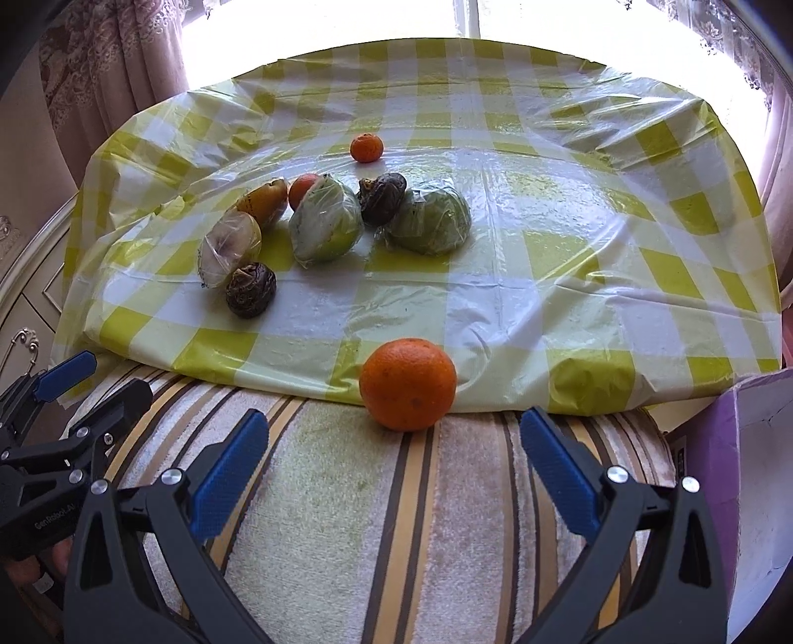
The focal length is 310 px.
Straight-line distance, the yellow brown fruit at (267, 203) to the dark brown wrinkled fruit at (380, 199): 3.5 inches.
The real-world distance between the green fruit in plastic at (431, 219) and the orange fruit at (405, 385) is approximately 4.7 inches.
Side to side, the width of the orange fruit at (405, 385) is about 1.6 inches.
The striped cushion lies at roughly 3.9 inches from the camera.
